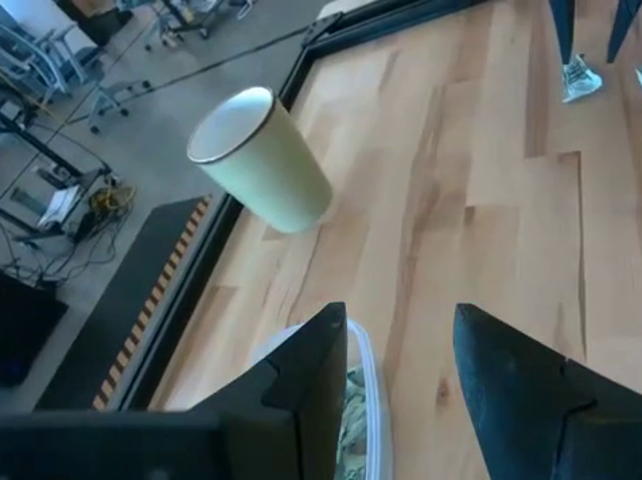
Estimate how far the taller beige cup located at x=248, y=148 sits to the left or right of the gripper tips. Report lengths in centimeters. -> Roughly 10.5 cm to the left for the taller beige cup located at x=248, y=148.
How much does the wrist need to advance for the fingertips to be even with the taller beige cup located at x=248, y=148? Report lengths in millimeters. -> Looks like 269 mm.
